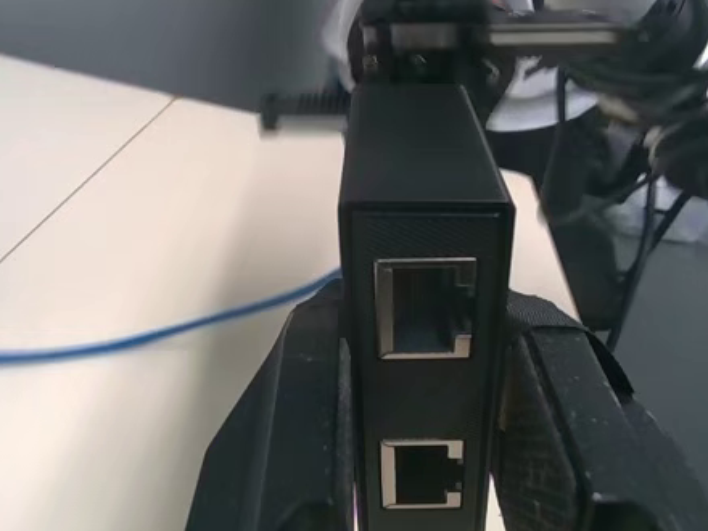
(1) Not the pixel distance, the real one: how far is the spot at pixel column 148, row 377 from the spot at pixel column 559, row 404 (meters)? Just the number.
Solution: 0.291
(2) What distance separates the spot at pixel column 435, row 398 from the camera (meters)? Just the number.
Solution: 0.081
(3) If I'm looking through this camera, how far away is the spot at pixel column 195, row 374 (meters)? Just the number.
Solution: 0.333
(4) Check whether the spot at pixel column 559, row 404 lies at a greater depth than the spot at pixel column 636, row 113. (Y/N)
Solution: N
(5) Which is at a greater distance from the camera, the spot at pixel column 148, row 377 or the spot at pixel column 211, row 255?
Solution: spot at pixel column 211, row 255
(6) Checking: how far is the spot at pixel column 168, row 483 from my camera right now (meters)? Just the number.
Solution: 0.280
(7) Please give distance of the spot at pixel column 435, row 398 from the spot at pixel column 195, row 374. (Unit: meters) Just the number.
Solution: 0.271
